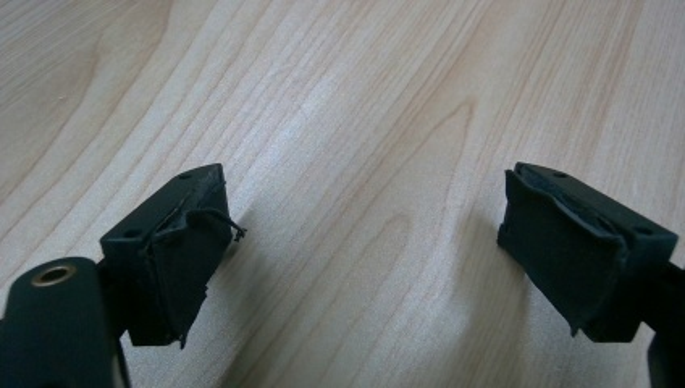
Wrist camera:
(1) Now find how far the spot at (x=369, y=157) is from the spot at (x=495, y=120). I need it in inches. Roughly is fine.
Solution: 2 in
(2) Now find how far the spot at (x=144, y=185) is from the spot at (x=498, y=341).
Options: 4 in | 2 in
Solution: 4 in
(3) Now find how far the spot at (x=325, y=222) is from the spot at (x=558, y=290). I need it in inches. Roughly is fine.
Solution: 2 in
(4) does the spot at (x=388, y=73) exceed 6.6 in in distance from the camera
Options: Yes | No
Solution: No
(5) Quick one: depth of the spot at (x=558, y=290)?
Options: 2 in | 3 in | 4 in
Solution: 3 in
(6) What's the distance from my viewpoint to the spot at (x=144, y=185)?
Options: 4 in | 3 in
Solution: 4 in
